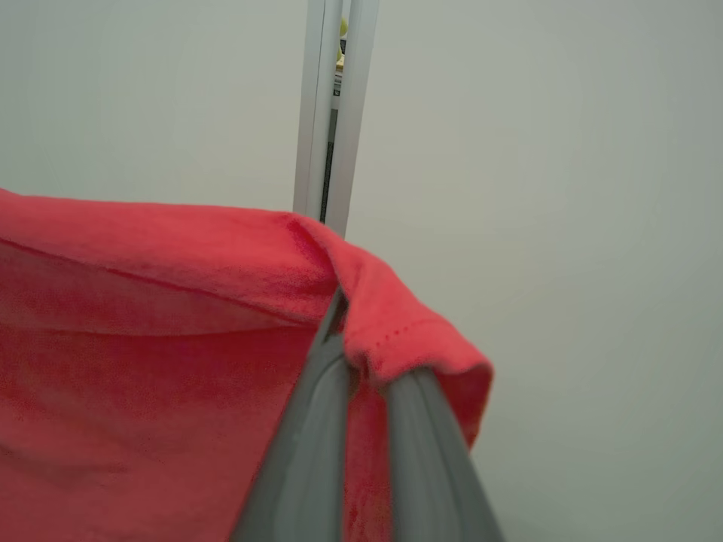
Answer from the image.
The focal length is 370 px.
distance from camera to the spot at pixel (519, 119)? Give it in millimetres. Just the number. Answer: 422
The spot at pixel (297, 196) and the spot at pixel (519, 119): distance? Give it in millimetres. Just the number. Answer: 293
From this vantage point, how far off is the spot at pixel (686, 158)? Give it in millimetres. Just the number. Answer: 406
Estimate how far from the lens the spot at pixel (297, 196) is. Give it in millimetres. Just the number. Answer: 502
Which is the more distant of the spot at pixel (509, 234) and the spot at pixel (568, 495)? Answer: spot at pixel (568, 495)
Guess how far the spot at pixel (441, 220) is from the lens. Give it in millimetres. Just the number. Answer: 485
